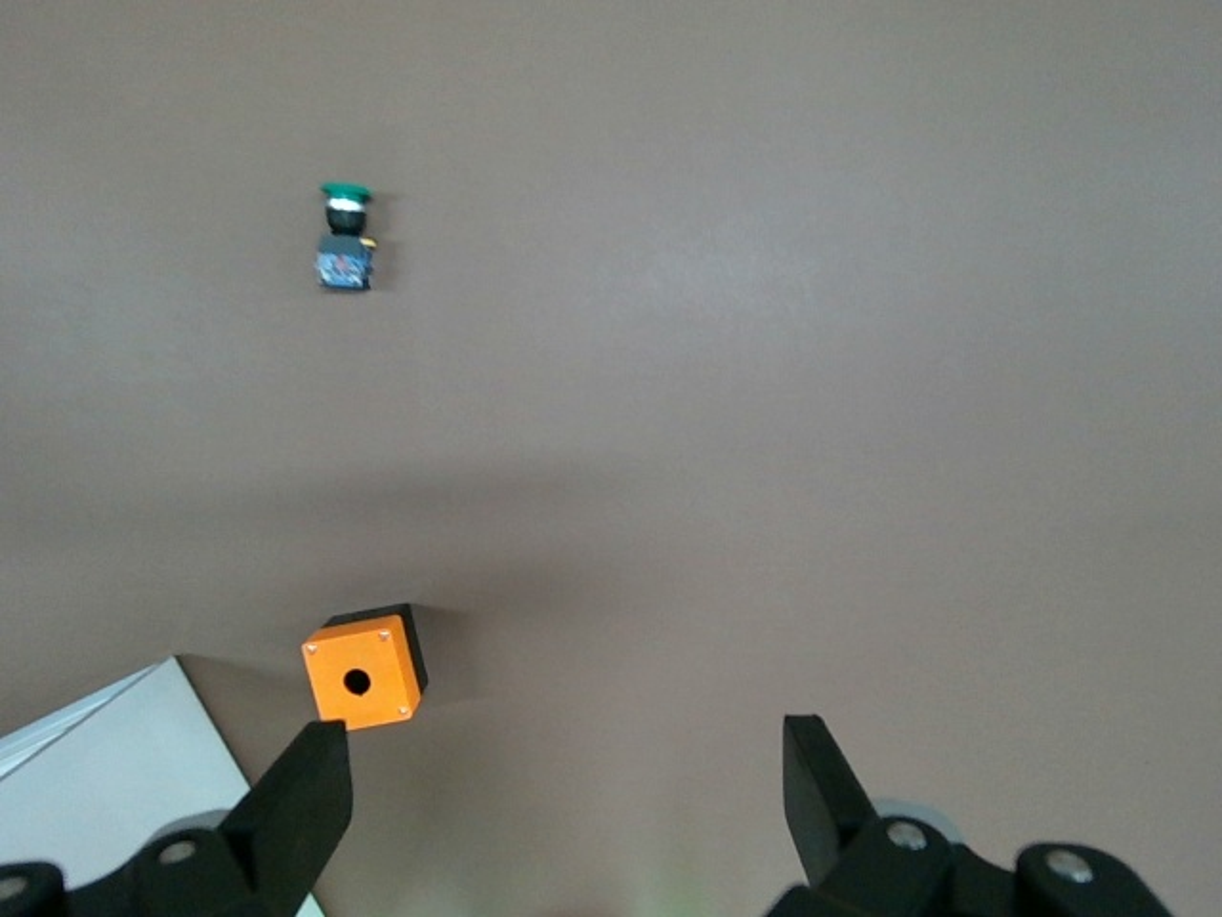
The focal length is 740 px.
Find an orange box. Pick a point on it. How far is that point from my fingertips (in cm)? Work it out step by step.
Where the fingertips would meet: pixel (566, 730), depth ≈ 16.4 cm
Orange box: pixel (367, 673), depth ≈ 57.9 cm
Ahead = object depth - fingertip depth = 57.9 - 16.4 = 41.5 cm
Right of the fingertips ≈ -18.4 cm
Down from the fingertips ≈ 10.7 cm
Distance = sqrt(ahead^2 + right^2 + down^2) = sqrt(41.5^2 + (-18.4)^2 + 10.7^2) = 46.6 cm
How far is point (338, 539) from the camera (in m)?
0.628
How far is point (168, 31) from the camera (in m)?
0.566
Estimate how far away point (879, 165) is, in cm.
59.2
